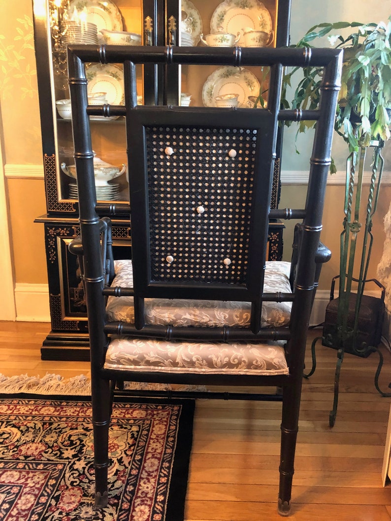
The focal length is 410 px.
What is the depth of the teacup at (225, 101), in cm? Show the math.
Opposite edges: (215, 100), (238, 100)
Physical span ≈ 10.6 cm
Apparent span = 238 − 215 = 23 px
Depth = focal length × physical span / apparent span = 410 × 10.6 / 23 = 189.0 cm
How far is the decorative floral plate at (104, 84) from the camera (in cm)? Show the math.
Opposite edges: (110, 64), (110, 104)
Physical span ≈ 18.9 cm
Apparent span = 104 − 64 = 40 px
Depth = focal length × physical span / apparent span = 410 × 18.9 / 40 = 193.7 cm
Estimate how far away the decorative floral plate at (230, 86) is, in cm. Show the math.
Opposite edges: (202, 87), (260, 86)
Physical span ≈ 26.8 cm
Apparent span = √((260 − 202)² + (87 − 86)²) = 58 px
Depth = focal length × physical span / apparent span = 410 × 26.8 / 58 = 189.4 cm
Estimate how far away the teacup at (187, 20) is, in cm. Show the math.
Opposite edges: (184, 11), (183, 32)
Physical span ≈ 9.4 cm
Apparent span = √((184 − 183)² + (32 − 11)²) = 21 px
Depth = focal length × physical span / apparent span = 410 × 9.4 / 21 = 183.5 cm
